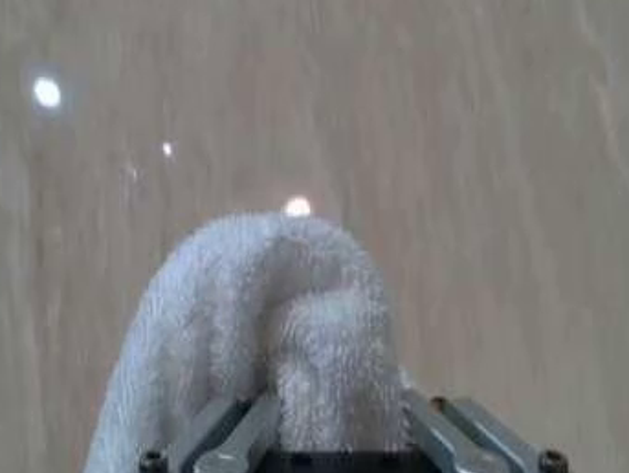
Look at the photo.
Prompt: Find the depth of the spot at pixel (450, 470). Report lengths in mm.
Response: 135 mm

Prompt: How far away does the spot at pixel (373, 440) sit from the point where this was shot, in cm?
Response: 15.4 cm

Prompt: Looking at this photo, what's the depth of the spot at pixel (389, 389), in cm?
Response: 15.9 cm

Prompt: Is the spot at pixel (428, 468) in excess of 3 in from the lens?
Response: Yes

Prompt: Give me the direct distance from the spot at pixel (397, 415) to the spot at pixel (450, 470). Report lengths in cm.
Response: 2.5 cm

